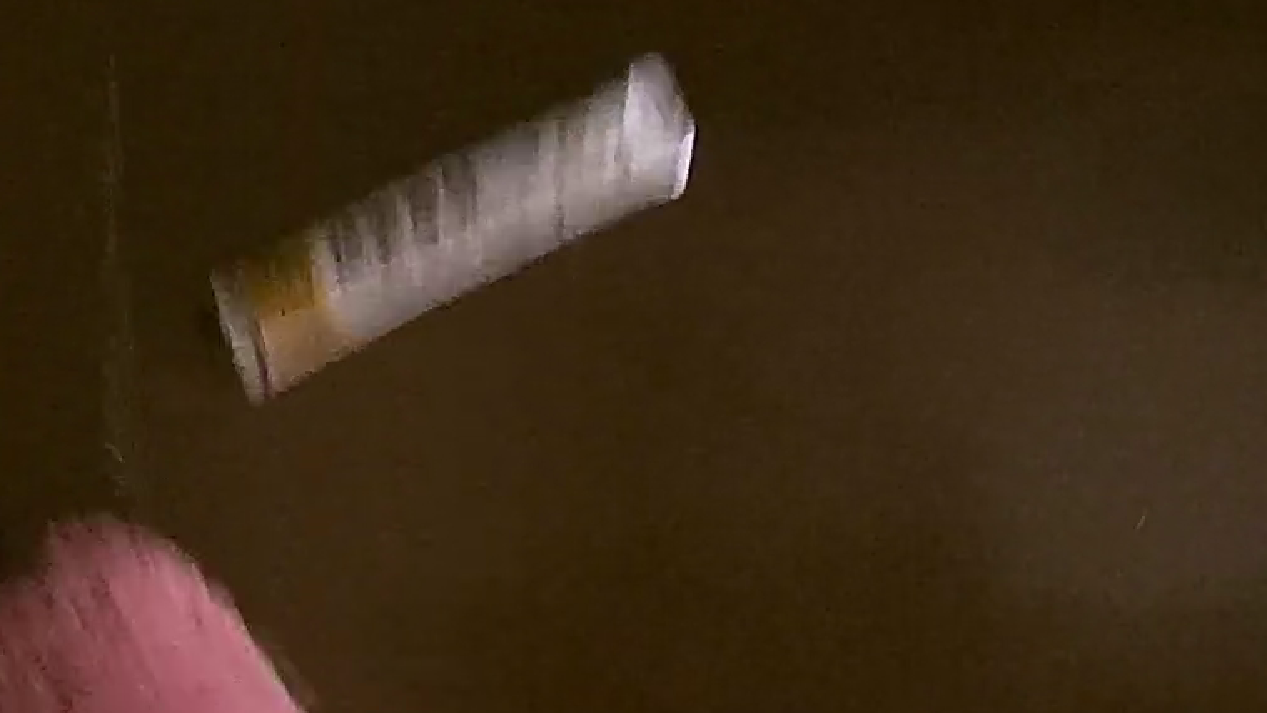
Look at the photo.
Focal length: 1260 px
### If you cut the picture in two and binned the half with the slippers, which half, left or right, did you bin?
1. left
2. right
1

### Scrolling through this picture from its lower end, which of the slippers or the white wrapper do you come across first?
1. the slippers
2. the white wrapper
1

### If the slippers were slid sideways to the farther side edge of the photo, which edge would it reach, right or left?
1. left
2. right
2

